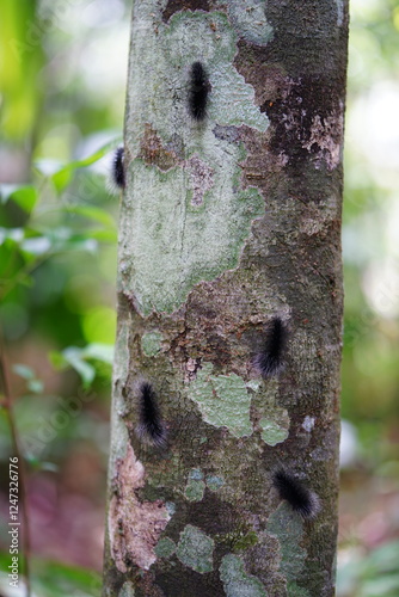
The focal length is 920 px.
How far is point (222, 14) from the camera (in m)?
0.45
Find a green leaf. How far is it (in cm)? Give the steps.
Position in the image: (75, 165)
Opposite edges: (54, 183), (114, 142)
Span in pixels = √((114 - 54)² + (183 - 142)²) = 73 px
Real span ≈ 4.8 cm
Distance = focal length × real span / span in pixels = 920 × 4.8 / 73 = 60.5 cm
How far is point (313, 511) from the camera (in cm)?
45.0
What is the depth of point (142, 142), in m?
0.47
